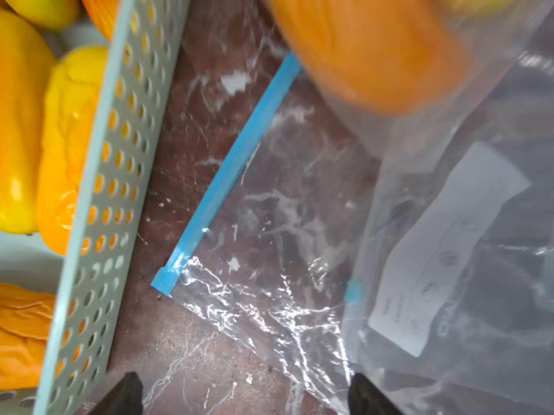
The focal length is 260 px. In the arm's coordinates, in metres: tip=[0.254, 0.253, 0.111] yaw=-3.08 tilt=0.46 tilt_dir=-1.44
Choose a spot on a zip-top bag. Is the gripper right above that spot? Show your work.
Zip-top bag: at (281, 249)
Going straight down, the gripper lands at: (249, 306)
Offset right in the image ≈ 0.024 m
Offset up in the image ≈ 0.041 m
Image right, in the arm's axes = (cos(yaw), sin(yaw)) = (cos(-3.08), sin(-3.08)) = (-0.998, -0.062)
Image up, in the arm's axes = (-sin(yaw), cos(yaw)) = (0.062, -0.998)
Move = offset right * image right + offset up * image up = 0.024 * (-0.998, -0.062) + 0.041 * (0.062, -0.998) = (-0.021, -0.042) m
Target = tip + move = (0.254, 0.253) + (-0.021, -0.042) = (0.233, 0.211) m
Distance to move = sqrt((-0.021)^2 + (-0.042)^2) = 0.047 m
Lined up (within 0.02 m)? 0.047 >= 0.02, so no
